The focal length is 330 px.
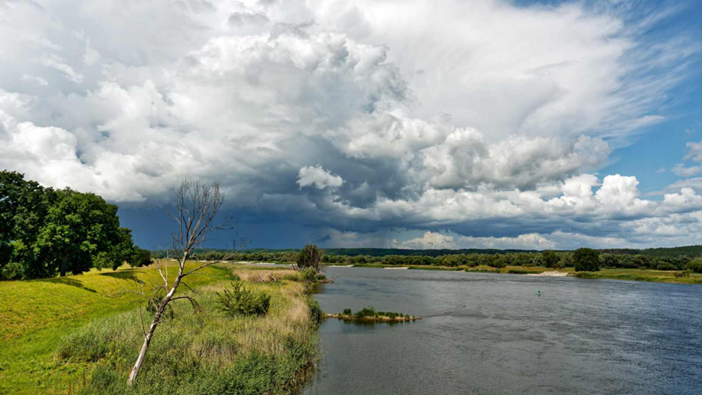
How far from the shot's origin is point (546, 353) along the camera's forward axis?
86.5 ft

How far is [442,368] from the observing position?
21938 mm

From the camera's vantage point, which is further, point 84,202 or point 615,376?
point 84,202

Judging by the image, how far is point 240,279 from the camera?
6088 centimetres

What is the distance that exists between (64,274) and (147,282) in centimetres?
930

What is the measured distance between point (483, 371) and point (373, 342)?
929 cm

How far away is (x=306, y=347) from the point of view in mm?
21891

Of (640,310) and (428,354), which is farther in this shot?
(640,310)

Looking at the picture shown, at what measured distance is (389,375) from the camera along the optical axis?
2048 centimetres

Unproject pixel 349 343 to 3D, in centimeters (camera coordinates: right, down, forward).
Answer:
(-9, 1218, 2727)

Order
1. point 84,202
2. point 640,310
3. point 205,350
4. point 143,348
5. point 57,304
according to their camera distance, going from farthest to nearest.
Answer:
point 640,310, point 84,202, point 57,304, point 205,350, point 143,348

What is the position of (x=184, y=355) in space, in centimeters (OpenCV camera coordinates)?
(-832, 789, 1628)

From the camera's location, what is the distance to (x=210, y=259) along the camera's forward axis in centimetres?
1420

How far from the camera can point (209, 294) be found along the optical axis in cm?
3709

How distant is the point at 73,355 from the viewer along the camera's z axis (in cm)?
1580

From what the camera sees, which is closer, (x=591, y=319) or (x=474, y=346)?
(x=474, y=346)

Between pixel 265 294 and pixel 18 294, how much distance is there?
60.6 ft

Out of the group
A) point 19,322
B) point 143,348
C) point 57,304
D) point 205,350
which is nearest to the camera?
point 143,348

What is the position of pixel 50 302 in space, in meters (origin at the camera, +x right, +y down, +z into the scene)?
(-24.23, 8.48, 26.34)

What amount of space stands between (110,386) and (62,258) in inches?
1467

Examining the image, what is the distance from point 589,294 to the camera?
67438mm

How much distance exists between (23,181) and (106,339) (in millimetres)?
28535

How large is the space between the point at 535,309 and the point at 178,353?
1871 inches
